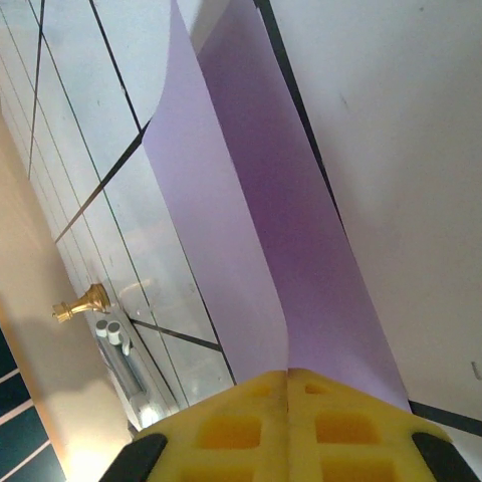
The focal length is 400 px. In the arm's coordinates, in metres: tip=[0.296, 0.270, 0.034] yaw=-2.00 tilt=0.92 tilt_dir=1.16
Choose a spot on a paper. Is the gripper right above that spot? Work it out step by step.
Paper: at (288, 231)
Going straight down, the gripper lands at: (342, 356)
Error right in the image: about -0.022 m
Error up in the image: about 0.028 m
Image right, in the arm's axes = (cos(yaw), sin(yaw)) = (cos(-2.00), sin(-2.00)) = (-0.416, -0.909)
Image up, in the arm's axes = (-sin(yaw), cos(yaw)) = (0.909, -0.416)
Move = error right * image right + error up * image up = -0.022 * (-0.416, -0.909) + 0.028 * (0.909, -0.416) = (0.035, 0.008) m
New position = tip + move = (0.296, 0.270) + (0.035, 0.008) = (0.331, 0.278) m
Distance to move = sqrt(0.035^2 + 0.008^2) = 0.036 m
Lined up (within 0.02 m)? 0.036 >= 0.02, so no
